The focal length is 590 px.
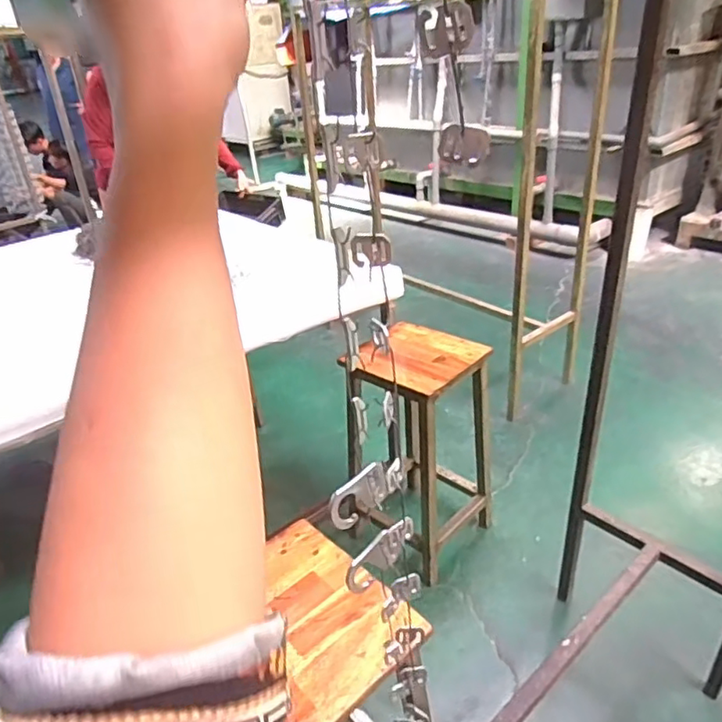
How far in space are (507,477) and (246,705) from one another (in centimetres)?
198.0

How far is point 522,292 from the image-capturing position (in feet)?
6.882

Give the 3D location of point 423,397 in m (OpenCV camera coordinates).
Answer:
(0.148, 0.086, 1.410)

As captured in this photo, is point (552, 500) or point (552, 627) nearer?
point (552, 627)

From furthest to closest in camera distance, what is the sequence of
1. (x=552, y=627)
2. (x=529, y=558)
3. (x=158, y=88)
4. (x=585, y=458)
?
1. (x=529, y=558)
2. (x=552, y=627)
3. (x=585, y=458)
4. (x=158, y=88)

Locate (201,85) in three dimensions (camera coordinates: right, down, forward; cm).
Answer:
(-5.7, -9.9, 21.4)

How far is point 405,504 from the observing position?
194.0 centimetres

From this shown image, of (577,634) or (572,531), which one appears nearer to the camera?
(577,634)

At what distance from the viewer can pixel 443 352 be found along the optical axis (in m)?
1.578

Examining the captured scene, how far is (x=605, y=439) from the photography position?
227.8 cm

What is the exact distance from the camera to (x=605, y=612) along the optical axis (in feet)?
3.890

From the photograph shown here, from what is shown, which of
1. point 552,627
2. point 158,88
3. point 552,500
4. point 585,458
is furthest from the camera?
point 552,500

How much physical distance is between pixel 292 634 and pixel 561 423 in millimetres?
1693

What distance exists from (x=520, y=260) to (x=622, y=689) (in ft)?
4.127

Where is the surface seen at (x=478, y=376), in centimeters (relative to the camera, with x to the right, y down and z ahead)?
(31.8, 4.1, 160.6)

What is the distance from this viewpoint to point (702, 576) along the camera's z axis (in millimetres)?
1252

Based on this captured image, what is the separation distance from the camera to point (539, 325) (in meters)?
2.291

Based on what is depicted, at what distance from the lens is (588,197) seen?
7.478 ft

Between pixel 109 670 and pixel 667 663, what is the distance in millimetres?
1649

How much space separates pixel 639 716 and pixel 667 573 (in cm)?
32.5

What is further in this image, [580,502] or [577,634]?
[580,502]

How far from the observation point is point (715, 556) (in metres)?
1.905

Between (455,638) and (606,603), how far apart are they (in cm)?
41.8
